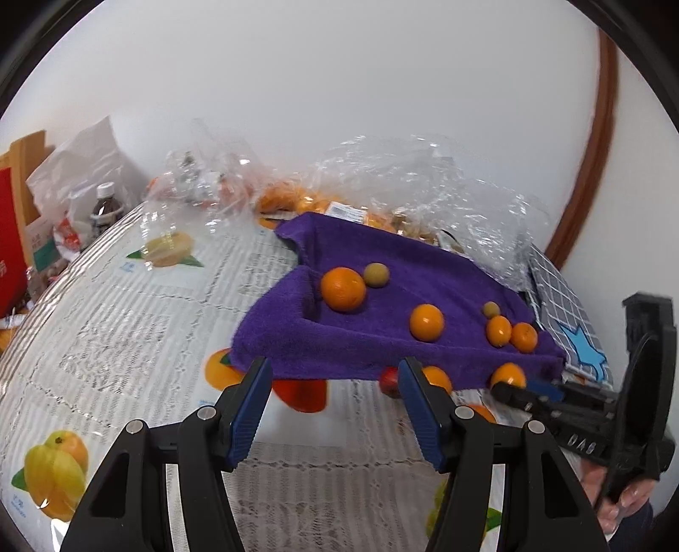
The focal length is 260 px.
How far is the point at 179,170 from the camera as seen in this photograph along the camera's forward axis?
0.253m

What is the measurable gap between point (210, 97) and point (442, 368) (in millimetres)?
547

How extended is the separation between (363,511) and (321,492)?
1.03 inches

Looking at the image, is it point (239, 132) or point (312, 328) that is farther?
point (239, 132)

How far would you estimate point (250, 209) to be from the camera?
0.324 m

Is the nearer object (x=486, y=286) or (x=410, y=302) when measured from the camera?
(x=410, y=302)

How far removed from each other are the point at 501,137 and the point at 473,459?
2.068 ft

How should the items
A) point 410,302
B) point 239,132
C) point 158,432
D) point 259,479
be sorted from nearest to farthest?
point 158,432, point 259,479, point 410,302, point 239,132

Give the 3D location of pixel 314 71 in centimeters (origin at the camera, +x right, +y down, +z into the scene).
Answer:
(-3.8, -39.6, 33.4)

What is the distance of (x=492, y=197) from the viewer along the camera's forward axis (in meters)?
0.351

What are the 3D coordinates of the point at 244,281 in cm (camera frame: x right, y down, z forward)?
(-8.6, -1.3, 23.6)

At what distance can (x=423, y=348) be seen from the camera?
0.178 metres

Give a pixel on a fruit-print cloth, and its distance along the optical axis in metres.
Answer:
(127, 323), 0.153 metres

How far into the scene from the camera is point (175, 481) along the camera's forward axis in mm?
90

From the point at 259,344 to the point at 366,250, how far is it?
216mm

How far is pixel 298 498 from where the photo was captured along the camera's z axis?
10.6cm

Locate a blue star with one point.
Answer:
(584, 347)

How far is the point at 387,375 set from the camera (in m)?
0.177

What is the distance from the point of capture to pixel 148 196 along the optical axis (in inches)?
8.64

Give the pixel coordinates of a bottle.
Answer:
(104,210)
